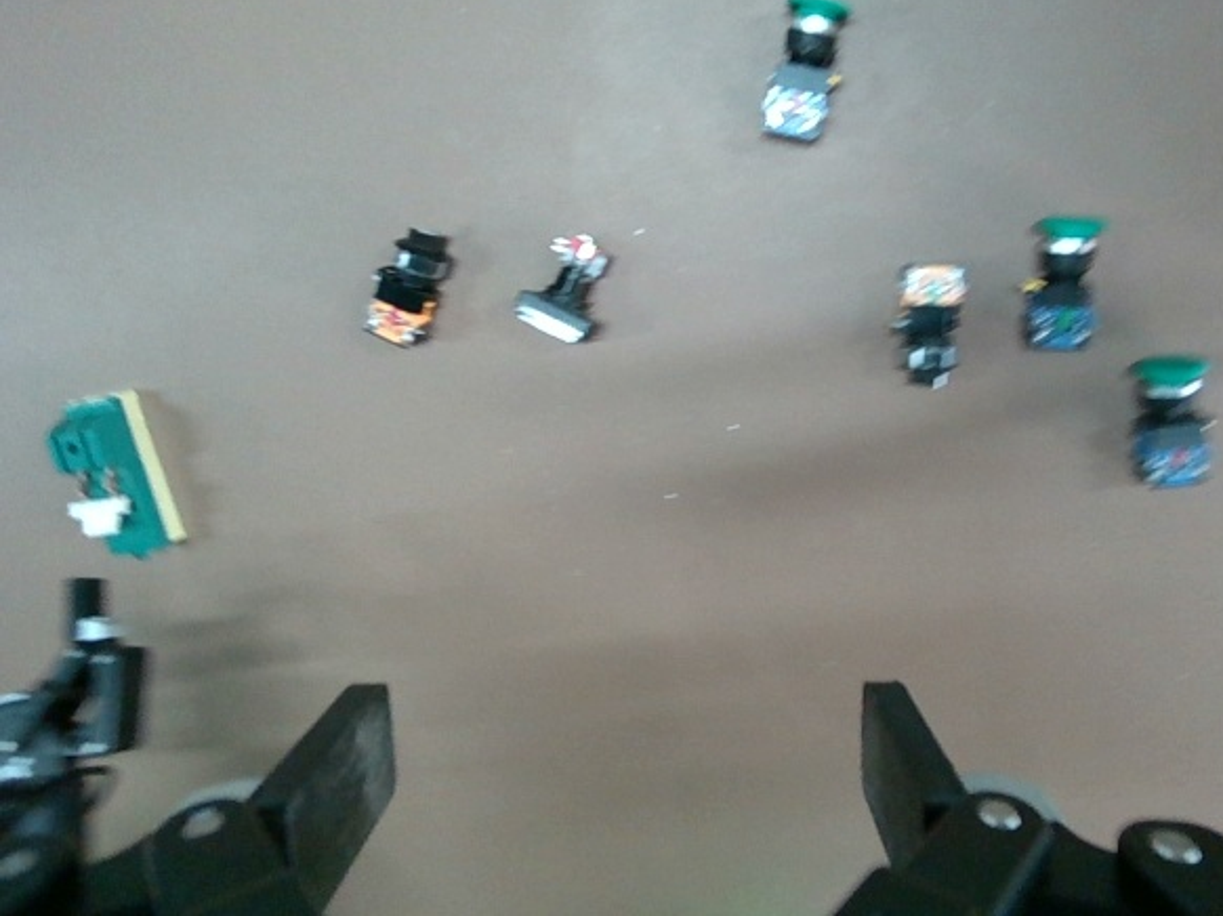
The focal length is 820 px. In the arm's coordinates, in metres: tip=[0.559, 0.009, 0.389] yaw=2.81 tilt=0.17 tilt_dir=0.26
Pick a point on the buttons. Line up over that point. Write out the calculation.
Buttons: pixel (925, 318)
Where the gripper would land: (741, 378)
Error right in the image: about 0.116 m
Error up in the image: about 0.043 m
Image right, in the arm's axes = (cos(yaw), sin(yaw)) = (cos(2.81), sin(2.81)) = (-0.946, 0.326)
Image up, in the arm's axes = (-sin(yaw), cos(yaw)) = (-0.326, -0.946)
Move = error right * image right + error up * image up = 0.116 * (-0.946, 0.326) + 0.043 * (-0.326, -0.946) = (-0.124, -0.003) m
Target = tip + move = (0.559, 0.009) + (-0.124, -0.003) = (0.435, 0.006) m
Length of the move = sqrt((-0.124)^2 + (-0.003)^2) = 0.124 m
Lined up before moving (within 0.02 m)? 0.124 >= 0.02, so no
